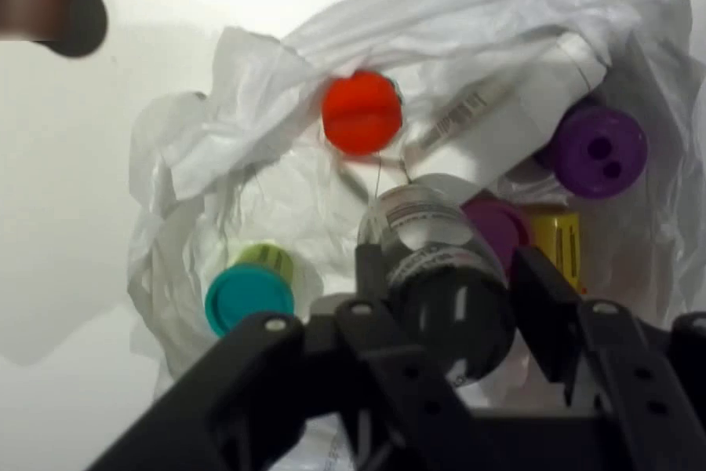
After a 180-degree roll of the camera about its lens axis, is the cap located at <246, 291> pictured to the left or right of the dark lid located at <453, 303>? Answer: right
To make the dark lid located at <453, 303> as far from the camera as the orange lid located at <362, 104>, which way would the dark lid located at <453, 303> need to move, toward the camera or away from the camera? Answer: away from the camera
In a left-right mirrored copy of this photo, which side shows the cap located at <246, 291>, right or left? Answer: right
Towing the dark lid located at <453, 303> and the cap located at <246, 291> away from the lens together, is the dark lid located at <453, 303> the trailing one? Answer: yes
